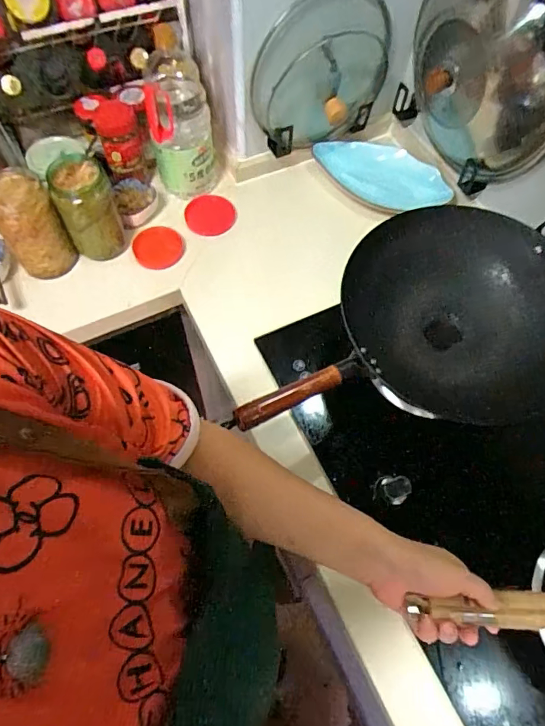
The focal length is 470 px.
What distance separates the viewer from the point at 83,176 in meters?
0.749

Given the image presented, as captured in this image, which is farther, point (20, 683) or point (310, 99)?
point (310, 99)

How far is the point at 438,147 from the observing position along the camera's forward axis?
2.857 feet

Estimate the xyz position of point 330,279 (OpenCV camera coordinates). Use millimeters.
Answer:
(133, -193, 1085)

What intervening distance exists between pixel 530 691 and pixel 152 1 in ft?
3.878

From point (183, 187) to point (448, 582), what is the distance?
0.818 meters

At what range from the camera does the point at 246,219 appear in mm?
1031

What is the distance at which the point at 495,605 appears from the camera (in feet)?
1.408

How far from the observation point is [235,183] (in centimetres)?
98.4

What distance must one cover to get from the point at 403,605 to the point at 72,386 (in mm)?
349

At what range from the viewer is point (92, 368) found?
0.347 meters

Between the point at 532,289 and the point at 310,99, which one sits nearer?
the point at 532,289

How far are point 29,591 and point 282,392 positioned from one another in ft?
1.252

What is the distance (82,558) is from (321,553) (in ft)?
0.727

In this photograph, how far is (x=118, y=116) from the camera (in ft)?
2.876

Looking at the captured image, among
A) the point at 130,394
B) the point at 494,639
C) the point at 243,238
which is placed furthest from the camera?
the point at 243,238

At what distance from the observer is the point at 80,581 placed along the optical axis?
0.269m

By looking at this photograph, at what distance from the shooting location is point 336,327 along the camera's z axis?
2.622 ft

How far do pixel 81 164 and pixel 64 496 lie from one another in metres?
0.649

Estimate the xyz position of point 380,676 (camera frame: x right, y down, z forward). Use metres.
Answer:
(0.137, 0.397, 0.596)

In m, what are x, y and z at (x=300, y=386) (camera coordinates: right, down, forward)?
(0.035, 0.030, 0.591)

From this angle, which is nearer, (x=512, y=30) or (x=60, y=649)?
(x=60, y=649)

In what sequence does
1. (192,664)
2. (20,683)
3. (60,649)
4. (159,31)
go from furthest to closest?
(159,31), (192,664), (60,649), (20,683)
